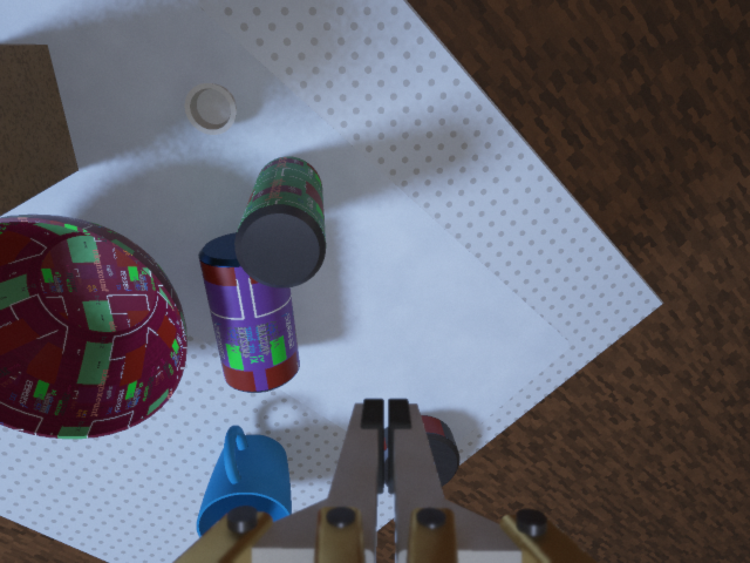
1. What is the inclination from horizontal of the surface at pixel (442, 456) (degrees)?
0°
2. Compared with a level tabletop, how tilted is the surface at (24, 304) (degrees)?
57°
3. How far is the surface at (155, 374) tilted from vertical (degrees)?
24°
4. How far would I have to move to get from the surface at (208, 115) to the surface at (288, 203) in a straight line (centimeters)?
14.0 centimetres
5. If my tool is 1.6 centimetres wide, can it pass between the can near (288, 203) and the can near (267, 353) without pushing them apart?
no
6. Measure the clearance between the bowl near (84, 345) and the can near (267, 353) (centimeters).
2.1 centimetres
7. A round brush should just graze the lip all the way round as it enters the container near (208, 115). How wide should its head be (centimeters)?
2.8 centimetres
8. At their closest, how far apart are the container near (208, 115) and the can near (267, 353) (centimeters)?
8.1 centimetres
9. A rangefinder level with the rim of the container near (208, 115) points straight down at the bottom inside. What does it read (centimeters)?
1.5 centimetres
